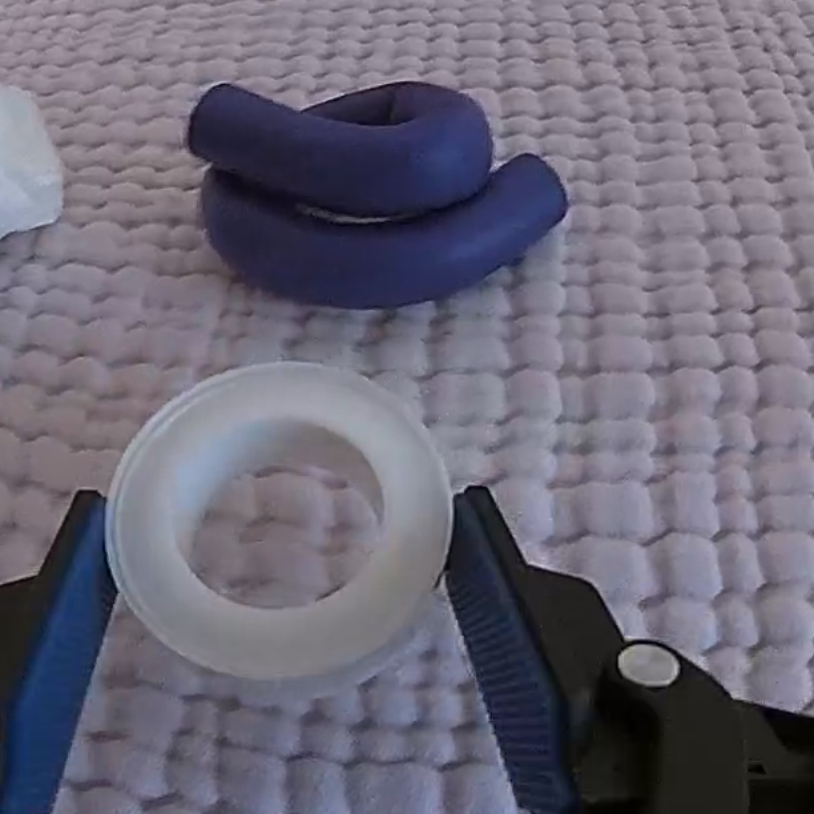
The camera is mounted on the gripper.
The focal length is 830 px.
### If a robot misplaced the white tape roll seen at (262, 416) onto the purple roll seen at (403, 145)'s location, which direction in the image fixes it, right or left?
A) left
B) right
A)

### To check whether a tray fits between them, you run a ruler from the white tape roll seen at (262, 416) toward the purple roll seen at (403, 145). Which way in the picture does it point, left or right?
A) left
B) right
B)

